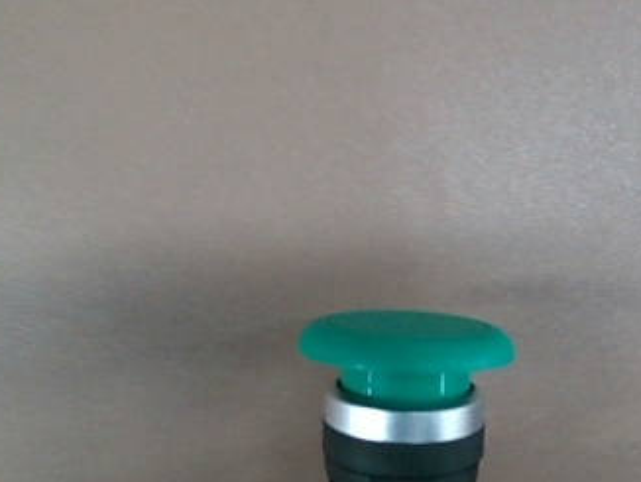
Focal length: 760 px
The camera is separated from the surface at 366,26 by 18 centimetres.
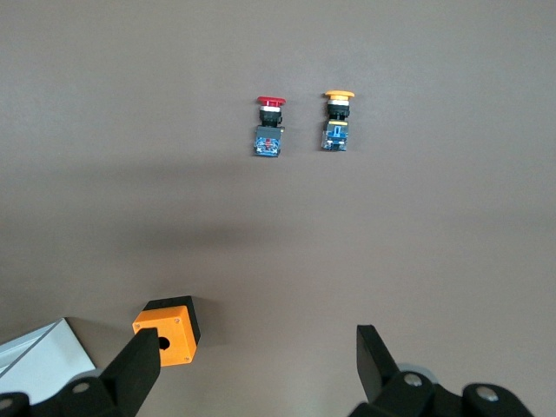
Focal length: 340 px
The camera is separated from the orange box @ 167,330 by 48 centimetres.
